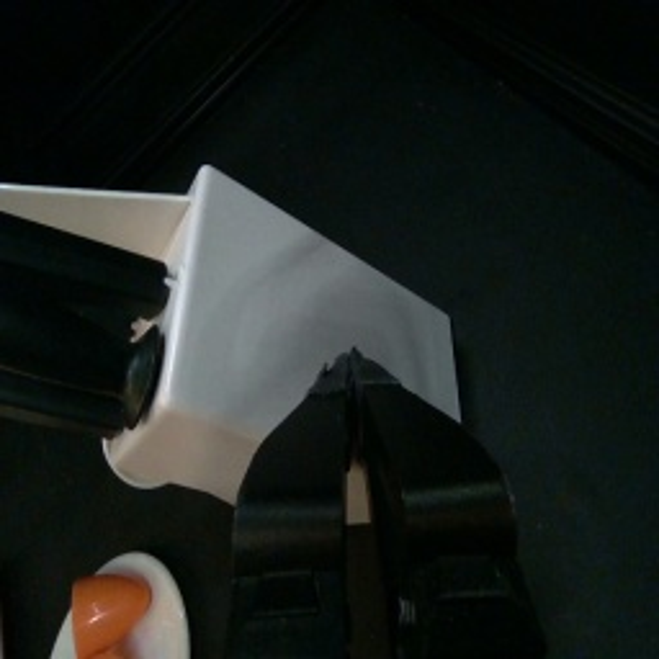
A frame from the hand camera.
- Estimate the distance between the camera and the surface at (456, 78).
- The z-distance from the camera to the surface at (456, 78) is 12.5 in.
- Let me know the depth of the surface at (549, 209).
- From the look of it, the surface at (549, 209) is 9.8 in from the camera.
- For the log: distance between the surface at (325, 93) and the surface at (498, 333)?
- In the real scene, the surface at (325, 93) and the surface at (498, 333) are separated by 9.2 in, point to point.
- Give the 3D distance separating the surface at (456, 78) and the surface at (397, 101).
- The real-world distance between the surface at (456, 78) and the surface at (397, 101) is approximately 1.9 in.
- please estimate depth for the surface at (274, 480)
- The z-distance from the camera to the surface at (274, 480) is 3.1 in.
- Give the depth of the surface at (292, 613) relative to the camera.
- From the look of it, the surface at (292, 613) is 2.7 in from the camera.
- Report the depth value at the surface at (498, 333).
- The distance from the camera to the surface at (498, 333) is 9.1 in.
